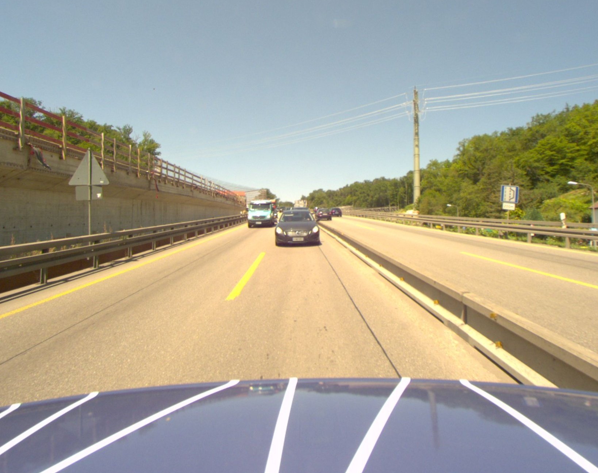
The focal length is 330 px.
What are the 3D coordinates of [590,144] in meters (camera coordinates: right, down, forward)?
(66.55, -21.06, 75.68)

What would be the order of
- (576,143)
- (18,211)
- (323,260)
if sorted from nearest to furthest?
1. (323,260)
2. (18,211)
3. (576,143)

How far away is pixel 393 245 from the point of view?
1412cm

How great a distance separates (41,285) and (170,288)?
2956mm

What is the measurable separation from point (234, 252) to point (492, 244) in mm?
10657

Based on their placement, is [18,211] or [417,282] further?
[18,211]

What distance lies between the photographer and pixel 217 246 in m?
14.8

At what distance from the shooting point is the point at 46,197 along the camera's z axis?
43.6ft

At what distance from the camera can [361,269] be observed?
29.1ft

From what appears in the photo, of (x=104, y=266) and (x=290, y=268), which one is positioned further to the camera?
(x=104, y=266)

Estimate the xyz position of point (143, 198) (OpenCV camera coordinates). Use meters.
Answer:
(-10.30, -2.53, 21.65)

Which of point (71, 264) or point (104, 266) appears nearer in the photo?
point (71, 264)

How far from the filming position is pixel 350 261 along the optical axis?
1017 cm

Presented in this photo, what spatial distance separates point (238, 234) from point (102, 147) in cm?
901

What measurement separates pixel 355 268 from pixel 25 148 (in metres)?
11.4

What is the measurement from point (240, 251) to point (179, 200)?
58.5ft

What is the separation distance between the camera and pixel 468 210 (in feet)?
261

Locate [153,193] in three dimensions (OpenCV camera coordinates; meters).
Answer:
(-9.72, -2.86, 21.80)

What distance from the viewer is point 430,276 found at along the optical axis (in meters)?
7.91

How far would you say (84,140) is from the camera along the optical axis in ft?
45.2

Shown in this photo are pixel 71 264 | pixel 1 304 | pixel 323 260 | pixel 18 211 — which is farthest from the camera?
pixel 18 211

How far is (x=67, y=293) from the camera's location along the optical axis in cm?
717

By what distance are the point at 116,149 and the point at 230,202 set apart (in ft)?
122
